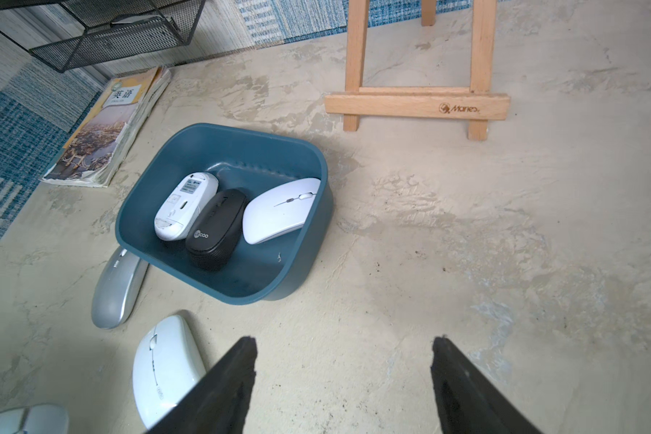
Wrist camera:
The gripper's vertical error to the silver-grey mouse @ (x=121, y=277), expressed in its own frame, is 11.6 centimeters down.
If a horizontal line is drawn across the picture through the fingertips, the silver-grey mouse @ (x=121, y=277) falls above it.
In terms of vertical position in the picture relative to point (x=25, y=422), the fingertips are further up.
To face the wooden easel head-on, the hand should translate 12.1 centimeters to the right and 7.1 centimeters up.
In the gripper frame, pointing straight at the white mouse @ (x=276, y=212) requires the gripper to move down.
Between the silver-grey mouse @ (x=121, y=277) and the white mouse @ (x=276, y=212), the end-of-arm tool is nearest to the white mouse.
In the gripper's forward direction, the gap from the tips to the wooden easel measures 19.7 centimeters.
